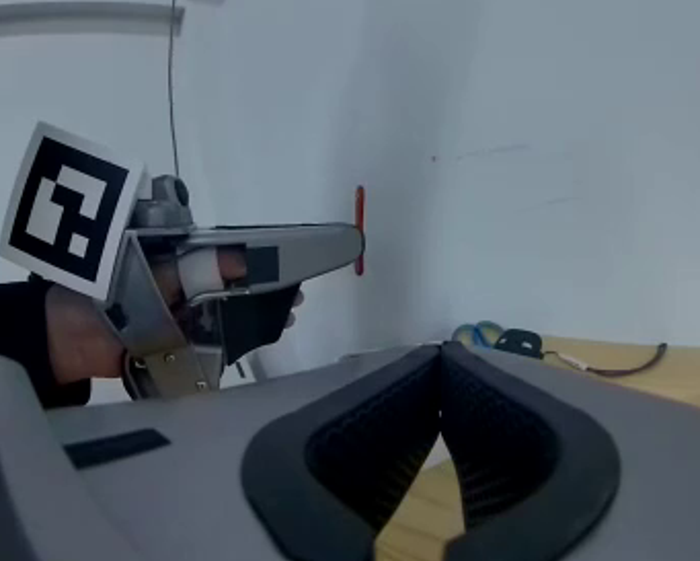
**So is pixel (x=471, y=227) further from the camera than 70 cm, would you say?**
no

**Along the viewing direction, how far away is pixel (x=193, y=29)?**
Somewhere near 61.5 cm.

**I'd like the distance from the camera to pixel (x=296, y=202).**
62.8 cm.

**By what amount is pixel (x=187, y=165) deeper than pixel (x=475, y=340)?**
Around 29.5 cm deeper.

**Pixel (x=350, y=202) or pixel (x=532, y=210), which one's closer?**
Looks like pixel (x=532, y=210).

